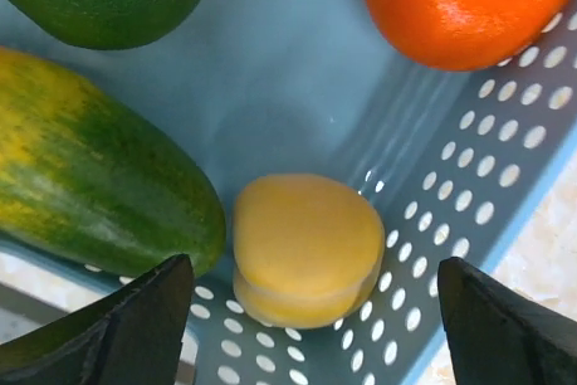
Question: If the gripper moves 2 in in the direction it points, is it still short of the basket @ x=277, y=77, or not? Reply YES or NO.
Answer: YES

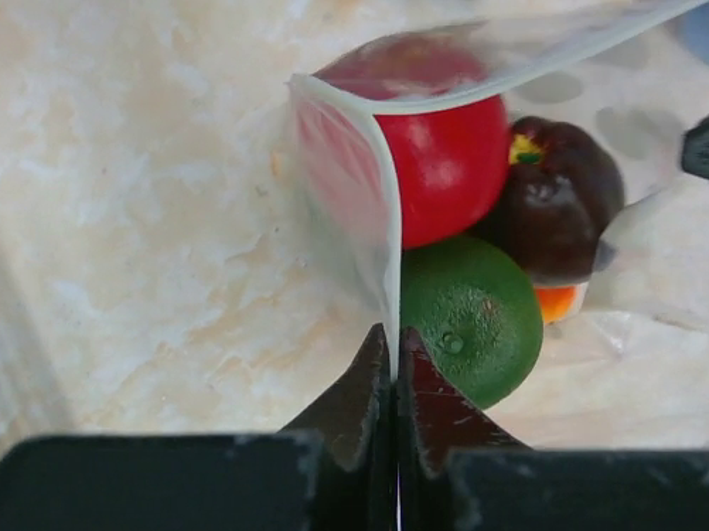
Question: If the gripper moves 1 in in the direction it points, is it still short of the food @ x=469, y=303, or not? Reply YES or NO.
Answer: YES

